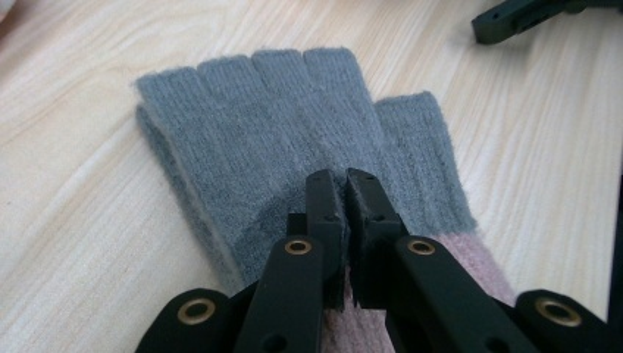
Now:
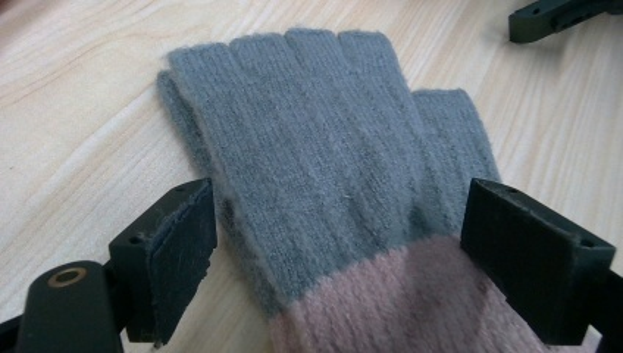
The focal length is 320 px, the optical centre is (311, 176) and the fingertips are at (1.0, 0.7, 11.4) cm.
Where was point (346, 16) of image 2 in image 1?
[314, 32]
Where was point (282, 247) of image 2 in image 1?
[256, 264]
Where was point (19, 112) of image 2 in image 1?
[13, 151]
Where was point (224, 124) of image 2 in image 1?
[195, 151]
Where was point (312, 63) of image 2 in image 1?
[277, 85]
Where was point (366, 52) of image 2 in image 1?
[330, 68]
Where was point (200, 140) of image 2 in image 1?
[175, 167]
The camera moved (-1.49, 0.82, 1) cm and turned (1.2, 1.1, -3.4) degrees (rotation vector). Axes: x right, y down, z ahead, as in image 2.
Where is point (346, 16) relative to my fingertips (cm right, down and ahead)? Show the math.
Match in image 1: (314, 32)
Lens distortion: small
Corrected for the turn = (314, 32) rotated by (-1.2, -1.1, 3.4) degrees = (316, 40)
Shift in x = 316 - 346 = -30 px
Pixels from centre = 316 - 311 = 5 px
Depth = (focal length × move right - pixels from centre × move ahead) / shift = (320 × (-1.49) - 5 × 1) / (-30) = (-476.8 - 5) / (-30) = -481.8 / (-30) = 16.1 cm
Right of the camera = (x - centre x) × depth / focal length = (346 - 311) × 16.1 / 320 = 1.8 cm
Down from the camera = (y - centre y) × depth / focal length = (16 - 176) × 16.1 / 320 = -8.1 cm
Offset = (right, down, depth) - fingertips = (1.8, -8.1, 16.1) - (1.0, 0.7, 11.4) = (0.8, -8.8, 4.7) cm
Is that point where the fingertips would close? no
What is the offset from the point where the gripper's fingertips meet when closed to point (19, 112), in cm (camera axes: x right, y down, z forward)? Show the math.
Match in image 1: (13, 151)
Lens distortion: small
Corrected for the turn = (13, 151) rotated by (-1.2, -1.1, 3.4) degrees = (4, 139)
Shift in y = 139 - 112 = 27 px
Pixels from centre = 139 - 176 = -37 px
Depth = (focal length × move down - pixels from centre × move ahead) / shift = (320 × 0.82 - (-37) × 1) / 27 = (262.4 - (-37)) / 27 = 299.4 / 27 = 11.1 cm
Right of the camera = (x - centre x) × depth / focal length = (19 - 311) × 11.1 / 320 = -10.1 cm
Down from the camera = (y - centre y) × depth / focal length = (112 - 176) × 11.1 / 320 = -2.2 cm
Offset = (right, down, depth) - fingertips = (-10.1, -2.2, 11.1) - (1.0, 0.7, 11.4) = (-11.1, -2.9, -0.3) cm
Is that point where the fingertips would close? no
